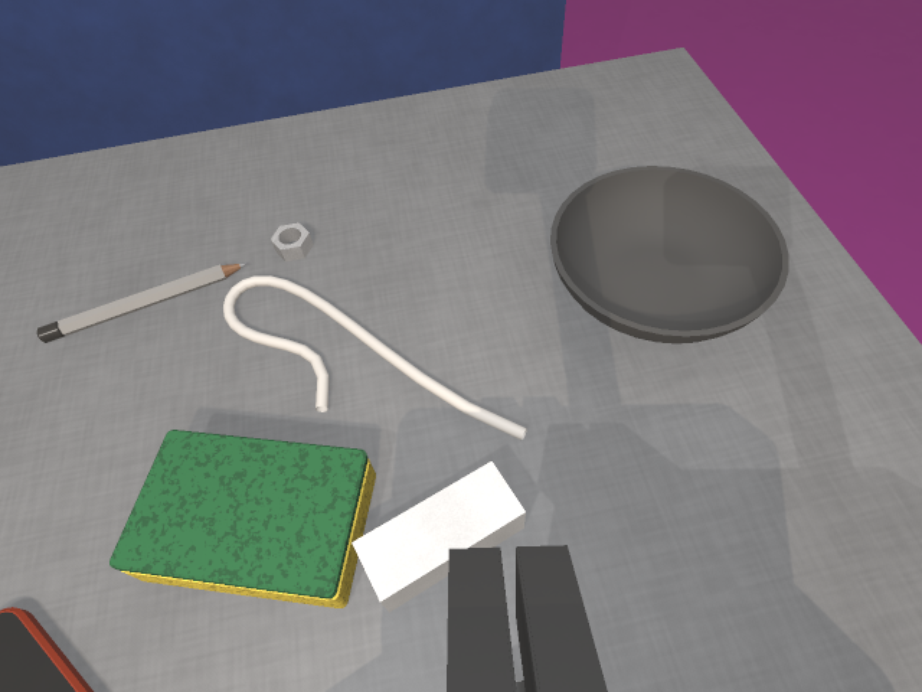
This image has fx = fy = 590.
Question: Are my fingertips within 1in of the block near (434, 529)? Answer yes or no.
Answer: no

Question: Are my fingertips within 20in of the bowl near (669, 254)? Answer yes or no.
Answer: yes

Question: Are my fingertips within 20in of the pencil near (136, 302)? Answer yes or no.
Answer: yes

Question: Are my fingertips within 6in of the nut near (290, 235)? Answer yes or no.
Answer: no

Question: Are my fingertips within 11in of the sponge near (249, 518)? Answer yes or no.
Answer: yes

Question: Are my fingertips within 4in of pixel (909, 610)? Answer yes or no.
Answer: no

Question: What move do the gripper fingers need, in their own frame, to reach pixel (872, 594)? Reply in plain English.
Answer: The TCP reaches pixel (872, 594) after a tool-frame translation of 5.7in to the right, 2.3in down and 2.3in forward.

